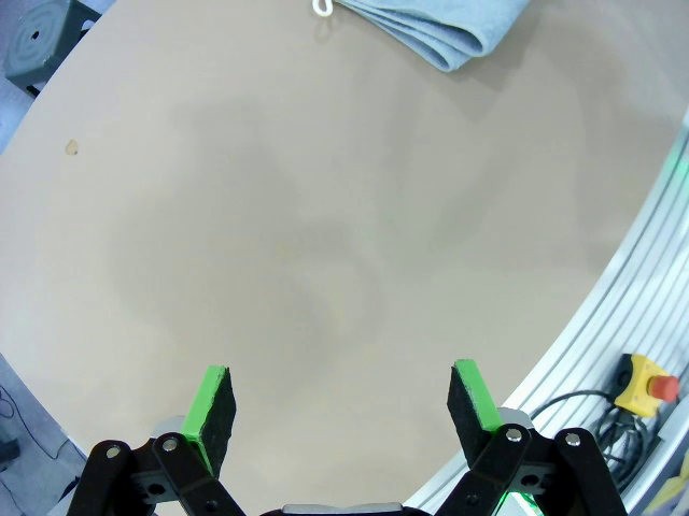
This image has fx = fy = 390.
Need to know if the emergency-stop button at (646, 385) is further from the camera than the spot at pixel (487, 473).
yes
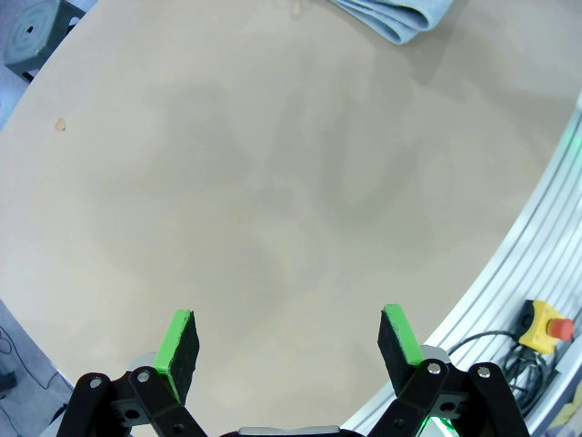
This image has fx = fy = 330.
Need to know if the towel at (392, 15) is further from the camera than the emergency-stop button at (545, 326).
no
